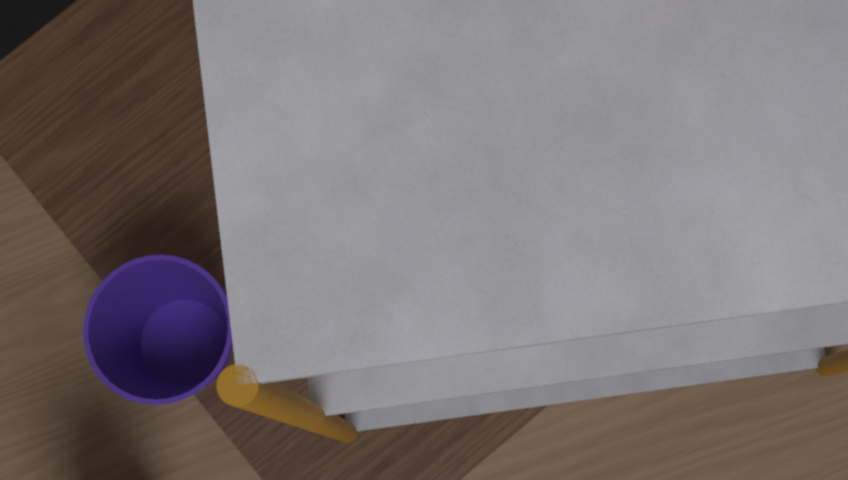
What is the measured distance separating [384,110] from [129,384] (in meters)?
0.474

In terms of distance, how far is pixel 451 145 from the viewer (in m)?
0.457

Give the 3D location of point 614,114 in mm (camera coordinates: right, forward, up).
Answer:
(58, 458, 38)

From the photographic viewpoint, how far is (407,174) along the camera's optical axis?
456 millimetres

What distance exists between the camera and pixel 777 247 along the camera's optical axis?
45.1cm

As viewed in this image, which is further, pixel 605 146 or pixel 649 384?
pixel 649 384

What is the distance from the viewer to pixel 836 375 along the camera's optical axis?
0.951 m

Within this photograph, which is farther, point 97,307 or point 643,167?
point 97,307

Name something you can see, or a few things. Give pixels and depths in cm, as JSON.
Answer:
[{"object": "cup", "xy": [158, 329], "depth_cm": 95.5}]

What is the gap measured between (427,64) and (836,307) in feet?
1.038

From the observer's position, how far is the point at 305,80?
46.1 cm

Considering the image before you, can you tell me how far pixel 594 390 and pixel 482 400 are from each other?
0.232 feet

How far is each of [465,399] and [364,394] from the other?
25.5 centimetres

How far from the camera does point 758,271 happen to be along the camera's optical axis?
450 mm

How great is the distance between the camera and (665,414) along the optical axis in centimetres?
94.9

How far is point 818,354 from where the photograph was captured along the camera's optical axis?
945 millimetres

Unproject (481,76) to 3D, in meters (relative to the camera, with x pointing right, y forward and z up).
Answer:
(0.018, 0.461, 0.050)

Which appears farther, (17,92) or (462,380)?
(17,92)
